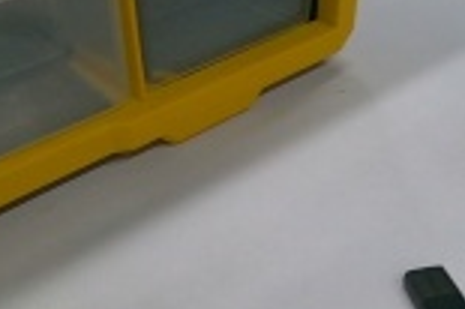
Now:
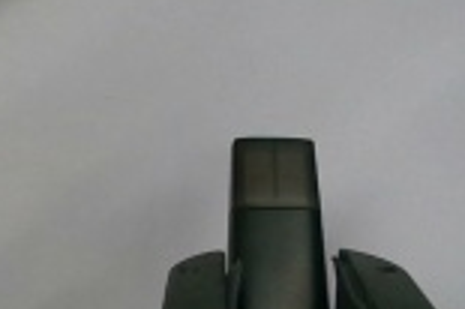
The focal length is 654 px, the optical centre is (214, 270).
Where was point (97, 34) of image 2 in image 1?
[311, 192]
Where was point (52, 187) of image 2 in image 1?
[292, 276]
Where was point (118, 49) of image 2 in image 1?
[326, 201]
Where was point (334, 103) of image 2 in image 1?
out of view
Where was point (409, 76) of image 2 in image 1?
out of view
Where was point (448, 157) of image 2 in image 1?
out of view
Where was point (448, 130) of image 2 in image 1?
out of view
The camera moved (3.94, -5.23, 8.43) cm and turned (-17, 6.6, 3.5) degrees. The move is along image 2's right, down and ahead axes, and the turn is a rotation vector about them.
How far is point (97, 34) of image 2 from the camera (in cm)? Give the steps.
In image 1: (311, 192)
Lens distortion: small
Without the rotation = (311, 192) rotated by (17, -6.6, -3.5) degrees = (228, -21)
Shift in x = 228 − 97 = 131 px
Pixels from centre = 228 − 214 = 14 px
Depth = (focal length × move right − pixels from centre × move ahead) ÷ shift = (654 × 3.94 − 14 × 8.43) ÷ 131 = (2576.76 − 118.02) ÷ 131 = 2458.74 ÷ 131 = 18.8 cm
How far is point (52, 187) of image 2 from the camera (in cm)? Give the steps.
In image 1: (292, 276)
Lens distortion: small
Without the rotation = (292, 276) rotated by (17, -6.6, -3.5) degrees = (212, 74)
Shift in x = 212 − 52 = 160 px
Pixels from centre = 212 − 214 = -2 px
Depth = (focal length × move right − pixels from centre × move ahead) ÷ shift = (654 × 3.94 − (-2) × 8.43) ÷ 160 = (2576.76 − (-16.86)) ÷ 160 = 2593.62 ÷ 160 = 16.2 cm
